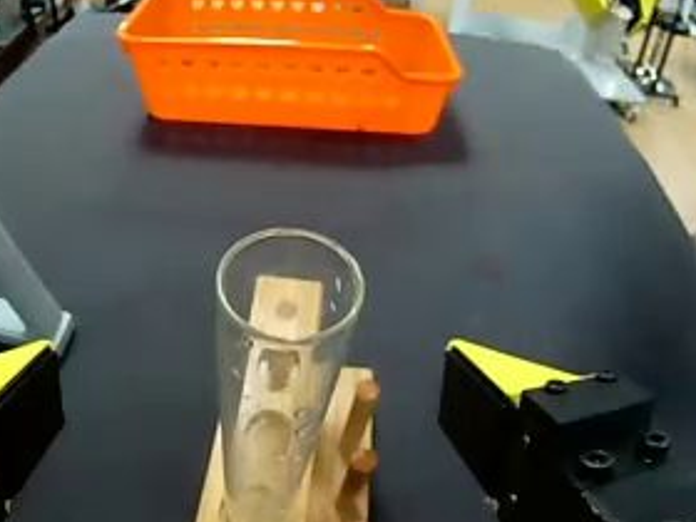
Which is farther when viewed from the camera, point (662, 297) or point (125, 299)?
point (662, 297)

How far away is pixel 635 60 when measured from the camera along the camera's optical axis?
2528 millimetres

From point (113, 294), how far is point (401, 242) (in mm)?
199

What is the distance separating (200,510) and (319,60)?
0.327 meters

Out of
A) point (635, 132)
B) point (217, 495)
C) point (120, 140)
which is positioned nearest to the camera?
point (217, 495)

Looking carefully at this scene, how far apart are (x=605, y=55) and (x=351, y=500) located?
2.652 m

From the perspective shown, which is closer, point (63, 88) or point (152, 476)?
point (152, 476)

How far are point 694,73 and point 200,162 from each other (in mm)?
3429

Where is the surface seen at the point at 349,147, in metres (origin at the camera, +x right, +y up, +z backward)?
(0.002, 0.096, -0.443)

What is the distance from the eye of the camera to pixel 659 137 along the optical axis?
203.1 cm

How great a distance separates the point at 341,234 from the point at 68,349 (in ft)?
0.650

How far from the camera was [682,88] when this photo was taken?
2459mm

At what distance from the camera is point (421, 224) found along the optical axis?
390 millimetres

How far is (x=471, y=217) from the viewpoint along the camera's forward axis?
0.400m

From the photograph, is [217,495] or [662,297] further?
[662,297]

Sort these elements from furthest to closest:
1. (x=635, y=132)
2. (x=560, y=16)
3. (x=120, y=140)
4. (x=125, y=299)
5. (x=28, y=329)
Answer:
1. (x=560, y=16)
2. (x=635, y=132)
3. (x=120, y=140)
4. (x=125, y=299)
5. (x=28, y=329)

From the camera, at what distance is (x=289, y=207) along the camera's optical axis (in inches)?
15.23

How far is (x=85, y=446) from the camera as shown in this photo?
0.795 feet

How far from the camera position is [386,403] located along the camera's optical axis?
0.289m

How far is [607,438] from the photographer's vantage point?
8.0cm

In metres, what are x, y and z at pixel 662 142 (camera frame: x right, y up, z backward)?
(1.415, 0.431, -2.003)

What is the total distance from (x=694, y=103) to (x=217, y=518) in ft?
10.007

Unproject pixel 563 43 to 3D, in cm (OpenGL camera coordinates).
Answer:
(107.7, 97.2, -224.3)
